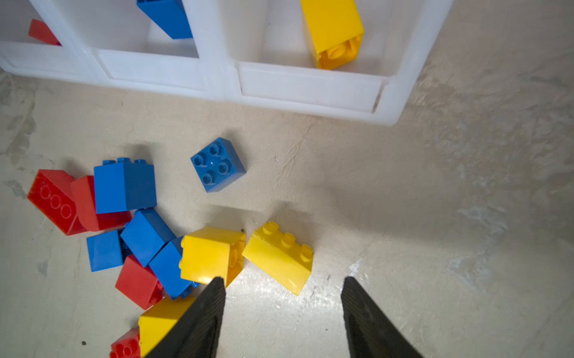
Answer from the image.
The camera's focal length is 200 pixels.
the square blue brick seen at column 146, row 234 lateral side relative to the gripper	left
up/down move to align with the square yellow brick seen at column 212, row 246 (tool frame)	3 cm down
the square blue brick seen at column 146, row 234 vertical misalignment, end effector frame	4 cm down
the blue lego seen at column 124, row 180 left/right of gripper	left
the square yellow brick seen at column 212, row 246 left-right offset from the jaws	5 cm left
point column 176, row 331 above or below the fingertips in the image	below
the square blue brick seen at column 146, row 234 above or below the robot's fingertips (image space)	above
